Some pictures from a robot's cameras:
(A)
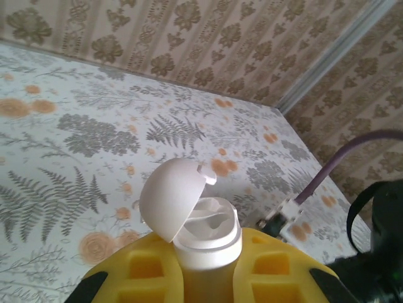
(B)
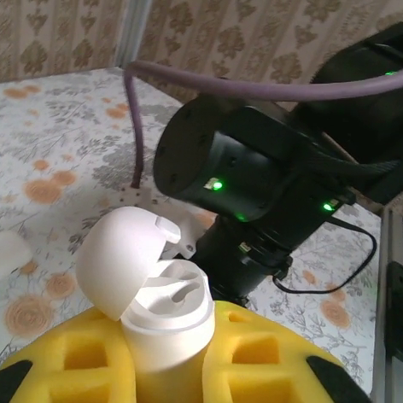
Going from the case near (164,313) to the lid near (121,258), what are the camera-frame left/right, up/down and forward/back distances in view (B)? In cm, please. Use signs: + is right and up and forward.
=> [-0.8, +1.2, -0.3]
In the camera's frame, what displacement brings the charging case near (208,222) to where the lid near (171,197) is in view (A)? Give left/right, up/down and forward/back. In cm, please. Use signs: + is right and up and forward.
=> [-1.0, +0.9, -0.7]
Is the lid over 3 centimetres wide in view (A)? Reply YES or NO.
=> NO.
